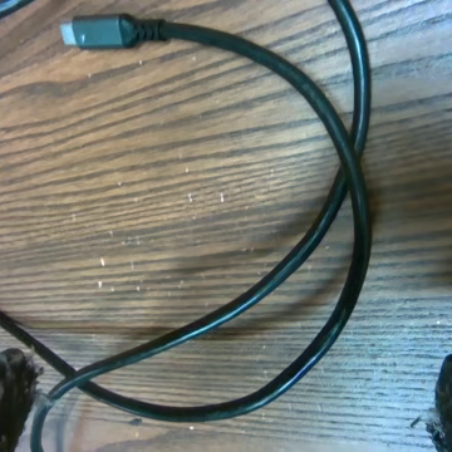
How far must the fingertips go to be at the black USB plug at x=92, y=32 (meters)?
0.123 m from the fingertips.
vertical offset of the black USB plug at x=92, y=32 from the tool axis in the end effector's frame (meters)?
Move the gripper 0.073 m up.
